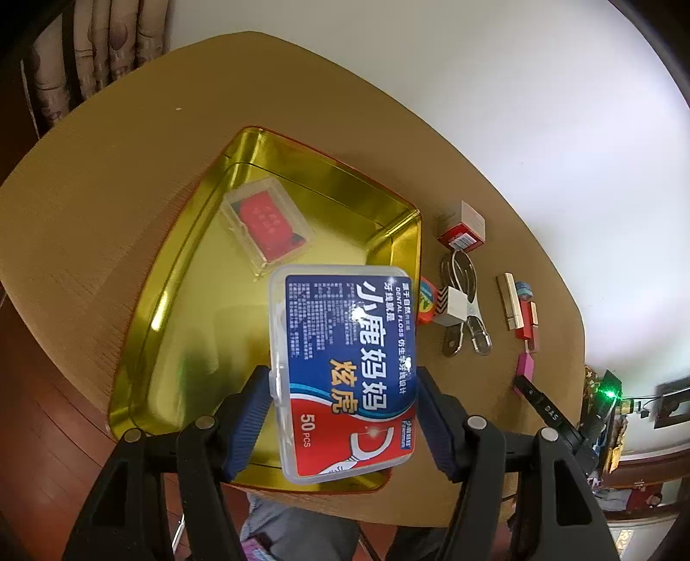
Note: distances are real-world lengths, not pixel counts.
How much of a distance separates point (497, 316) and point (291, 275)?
357 millimetres

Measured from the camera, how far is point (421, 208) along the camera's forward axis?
339mm

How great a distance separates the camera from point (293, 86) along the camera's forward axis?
0.967 ft

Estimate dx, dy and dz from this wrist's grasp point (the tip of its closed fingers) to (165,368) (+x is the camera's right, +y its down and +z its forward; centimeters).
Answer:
(-12.9, 1.8, 2.7)

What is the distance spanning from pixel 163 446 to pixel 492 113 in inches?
23.24

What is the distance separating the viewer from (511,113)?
32.4 cm

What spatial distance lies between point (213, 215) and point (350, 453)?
20.4cm

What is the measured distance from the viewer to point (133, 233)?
0.167m

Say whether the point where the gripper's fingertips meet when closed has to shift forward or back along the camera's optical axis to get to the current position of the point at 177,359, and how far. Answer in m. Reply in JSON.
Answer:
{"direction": "forward", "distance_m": 0.034}

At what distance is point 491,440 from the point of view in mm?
63

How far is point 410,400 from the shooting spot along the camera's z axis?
10.5 centimetres

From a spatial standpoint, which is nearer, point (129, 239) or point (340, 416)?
point (340, 416)

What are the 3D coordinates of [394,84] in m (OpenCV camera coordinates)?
(0.103, -0.410, 0.385)

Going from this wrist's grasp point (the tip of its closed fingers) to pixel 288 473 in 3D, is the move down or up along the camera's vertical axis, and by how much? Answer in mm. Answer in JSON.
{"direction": "down", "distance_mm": 38}

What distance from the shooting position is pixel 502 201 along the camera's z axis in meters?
0.479

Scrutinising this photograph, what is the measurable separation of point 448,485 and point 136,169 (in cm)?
48.1

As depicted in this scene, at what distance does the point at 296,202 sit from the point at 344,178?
50mm

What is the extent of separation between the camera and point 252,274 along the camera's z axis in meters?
0.206

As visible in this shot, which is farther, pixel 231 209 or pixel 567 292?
pixel 567 292

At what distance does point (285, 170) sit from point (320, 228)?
0.066 m

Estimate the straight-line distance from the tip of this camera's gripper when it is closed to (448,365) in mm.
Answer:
191

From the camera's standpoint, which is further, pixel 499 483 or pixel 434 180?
pixel 434 180

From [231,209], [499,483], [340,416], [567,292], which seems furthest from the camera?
[567,292]

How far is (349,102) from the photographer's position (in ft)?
1.097

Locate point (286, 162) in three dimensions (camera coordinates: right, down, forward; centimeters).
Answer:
(-5.1, -12.3, 21.8)

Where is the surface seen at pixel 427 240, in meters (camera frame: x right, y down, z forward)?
(0.109, -0.070, 0.320)

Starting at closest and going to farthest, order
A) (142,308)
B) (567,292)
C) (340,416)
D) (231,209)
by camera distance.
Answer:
(340,416) < (142,308) < (231,209) < (567,292)
